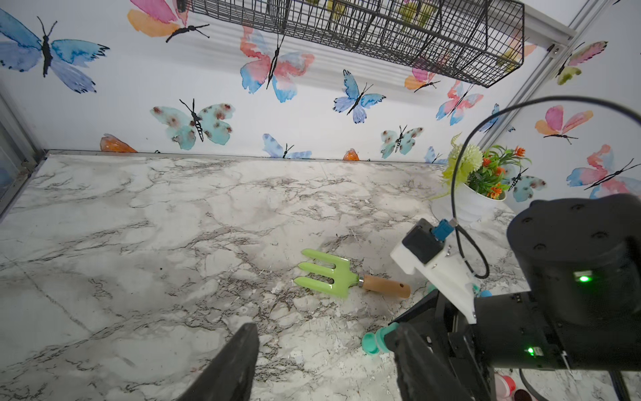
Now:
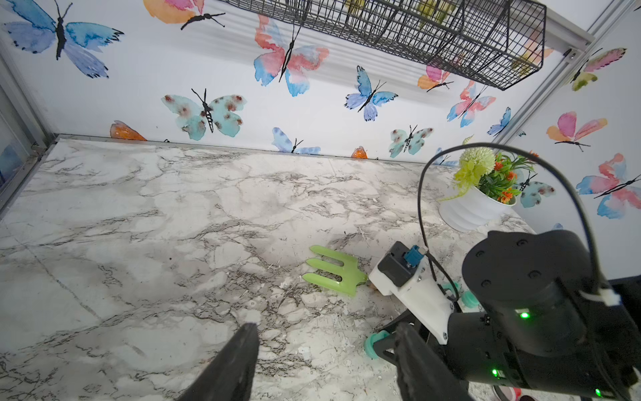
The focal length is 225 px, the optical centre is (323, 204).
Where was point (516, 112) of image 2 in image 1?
[505, 108]
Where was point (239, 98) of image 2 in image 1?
[228, 107]
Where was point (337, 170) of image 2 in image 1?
[328, 173]
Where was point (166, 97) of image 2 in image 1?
[155, 109]
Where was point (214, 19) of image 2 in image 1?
[198, 31]
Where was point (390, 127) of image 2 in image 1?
[379, 129]
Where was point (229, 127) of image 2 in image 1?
[219, 135]
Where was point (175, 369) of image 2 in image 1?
[166, 379]
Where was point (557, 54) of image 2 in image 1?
[541, 50]
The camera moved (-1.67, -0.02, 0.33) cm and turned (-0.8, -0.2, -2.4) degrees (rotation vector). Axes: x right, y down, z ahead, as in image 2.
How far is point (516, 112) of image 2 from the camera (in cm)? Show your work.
In image 1: (505, 108)
Lens distortion: small
With the camera's turn undone = (505, 108) rotated by (0.8, 0.2, 2.4) degrees = (511, 112)
Shift in x = 511 - 516 = -5 px, too small to triangulate
Depth: about 73.7 cm
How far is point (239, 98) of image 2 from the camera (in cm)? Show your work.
In image 1: (228, 107)
Lens distortion: small, but non-square pixels can throw off triangulation
Depth: about 46.1 cm
